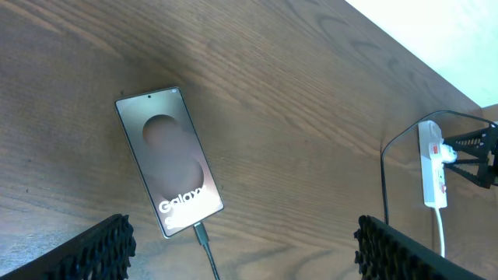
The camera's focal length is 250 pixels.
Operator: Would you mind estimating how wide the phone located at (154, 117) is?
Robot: 75 millimetres
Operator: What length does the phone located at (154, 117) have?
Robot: 159 millimetres
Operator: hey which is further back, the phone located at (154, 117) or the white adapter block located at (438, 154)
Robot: the white adapter block
